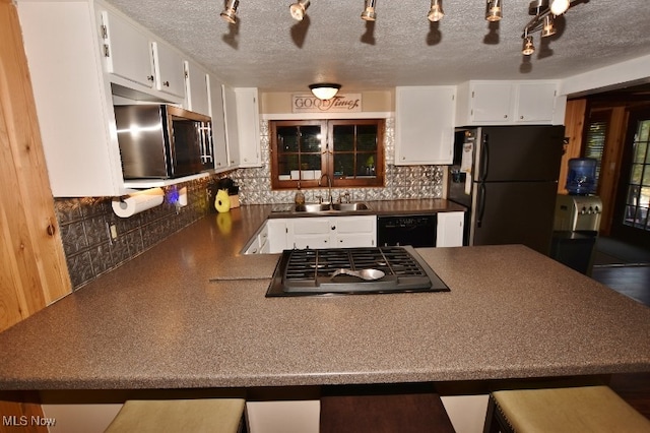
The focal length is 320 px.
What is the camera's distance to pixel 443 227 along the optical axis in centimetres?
339

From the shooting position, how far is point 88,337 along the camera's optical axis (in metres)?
1.11

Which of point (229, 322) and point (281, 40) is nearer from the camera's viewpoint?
point (229, 322)

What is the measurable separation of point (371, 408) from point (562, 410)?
2.10 feet

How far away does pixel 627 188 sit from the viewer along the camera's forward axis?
5.06 metres

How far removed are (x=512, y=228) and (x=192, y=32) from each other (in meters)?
3.24

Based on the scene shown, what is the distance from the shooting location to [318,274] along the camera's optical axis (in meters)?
1.54

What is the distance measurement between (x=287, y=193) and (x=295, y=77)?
1383 millimetres

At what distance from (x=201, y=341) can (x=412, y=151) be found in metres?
3.04

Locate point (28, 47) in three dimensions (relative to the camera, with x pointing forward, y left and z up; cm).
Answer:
(130, 120, 68)

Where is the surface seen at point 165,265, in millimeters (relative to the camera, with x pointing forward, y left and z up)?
(1828, 908, -280)

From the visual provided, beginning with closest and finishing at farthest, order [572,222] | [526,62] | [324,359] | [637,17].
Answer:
[324,359]
[637,17]
[526,62]
[572,222]

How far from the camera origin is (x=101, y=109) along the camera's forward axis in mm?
1354

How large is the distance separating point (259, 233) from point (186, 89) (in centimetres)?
123

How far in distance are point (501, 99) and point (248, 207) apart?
287 centimetres

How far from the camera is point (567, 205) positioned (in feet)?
12.5

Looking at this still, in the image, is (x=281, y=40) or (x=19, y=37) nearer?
(x=19, y=37)

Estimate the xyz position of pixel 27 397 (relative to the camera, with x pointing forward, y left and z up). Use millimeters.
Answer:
(1277, 1179, -719)

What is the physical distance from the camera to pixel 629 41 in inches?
78.9

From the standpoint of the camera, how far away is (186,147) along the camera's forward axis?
179 centimetres

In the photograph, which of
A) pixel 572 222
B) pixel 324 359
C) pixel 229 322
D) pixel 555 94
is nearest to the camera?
pixel 324 359

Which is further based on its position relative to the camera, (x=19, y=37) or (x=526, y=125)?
(x=526, y=125)

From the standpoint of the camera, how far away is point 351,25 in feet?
5.58
